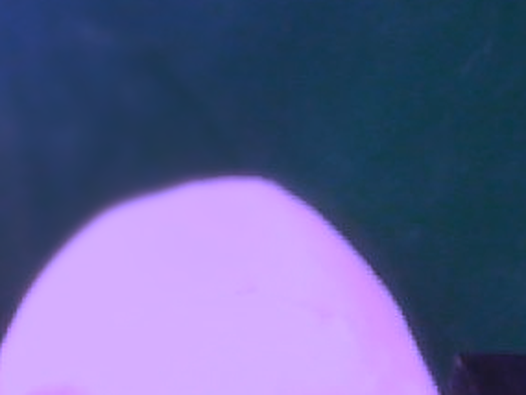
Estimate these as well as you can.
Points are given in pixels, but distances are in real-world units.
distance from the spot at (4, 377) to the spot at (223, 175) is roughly 74 millimeters
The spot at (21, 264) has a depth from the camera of 199 millimeters.
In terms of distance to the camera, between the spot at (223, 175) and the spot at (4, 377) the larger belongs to the spot at (223, 175).
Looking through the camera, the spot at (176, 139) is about 197 millimeters away.
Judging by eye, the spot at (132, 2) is 197 millimeters from the camera.
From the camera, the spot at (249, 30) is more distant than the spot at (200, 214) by 53 millimeters.
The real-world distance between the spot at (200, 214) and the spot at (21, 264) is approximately 70 millimeters.
